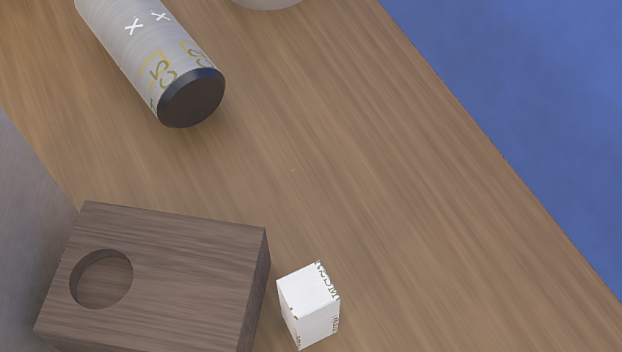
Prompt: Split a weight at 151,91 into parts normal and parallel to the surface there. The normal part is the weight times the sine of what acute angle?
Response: 33 deg

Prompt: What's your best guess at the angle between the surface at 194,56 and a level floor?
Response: 31 deg

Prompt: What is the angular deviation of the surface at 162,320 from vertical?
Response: 90 deg

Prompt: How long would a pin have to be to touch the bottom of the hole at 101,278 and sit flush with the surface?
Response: 1.2cm

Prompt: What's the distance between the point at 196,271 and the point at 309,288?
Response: 6.3cm

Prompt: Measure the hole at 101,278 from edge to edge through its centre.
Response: 3.4cm

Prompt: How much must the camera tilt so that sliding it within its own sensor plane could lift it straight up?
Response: 60 deg

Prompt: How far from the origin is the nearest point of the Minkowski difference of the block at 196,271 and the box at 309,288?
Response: 1.3cm

